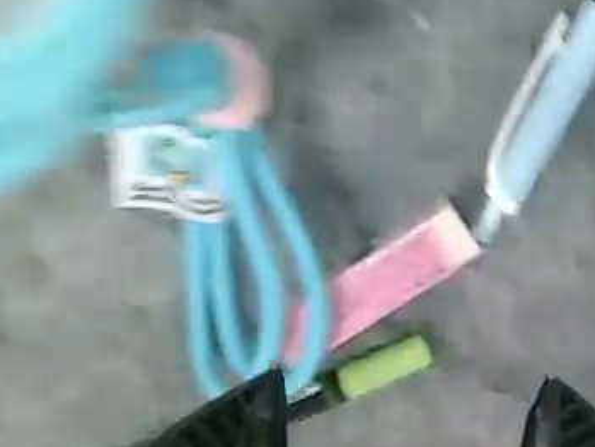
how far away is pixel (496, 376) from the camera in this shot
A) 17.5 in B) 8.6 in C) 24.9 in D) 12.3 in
B
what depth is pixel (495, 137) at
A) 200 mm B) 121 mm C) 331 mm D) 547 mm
A
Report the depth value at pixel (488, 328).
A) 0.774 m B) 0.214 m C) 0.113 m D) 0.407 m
B
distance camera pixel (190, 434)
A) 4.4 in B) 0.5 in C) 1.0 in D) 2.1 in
A
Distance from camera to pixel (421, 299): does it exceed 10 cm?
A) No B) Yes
B
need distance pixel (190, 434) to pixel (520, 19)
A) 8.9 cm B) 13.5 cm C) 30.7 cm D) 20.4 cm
B
